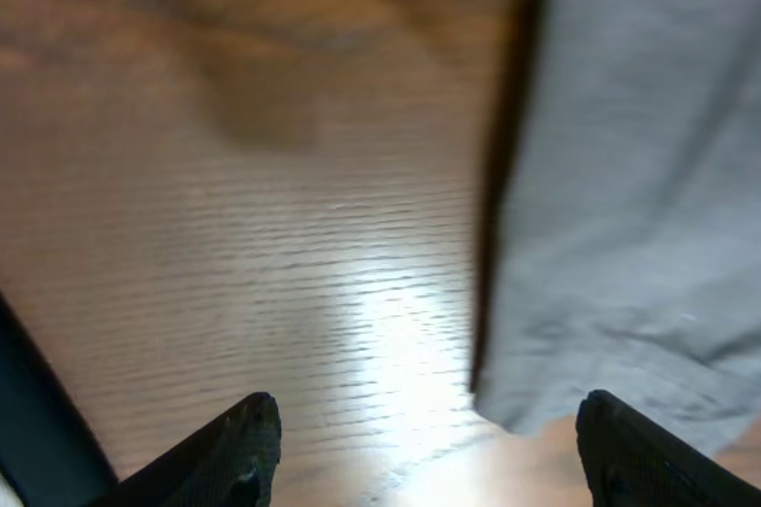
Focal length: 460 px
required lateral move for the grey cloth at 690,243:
right
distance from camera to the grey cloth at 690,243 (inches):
8.4
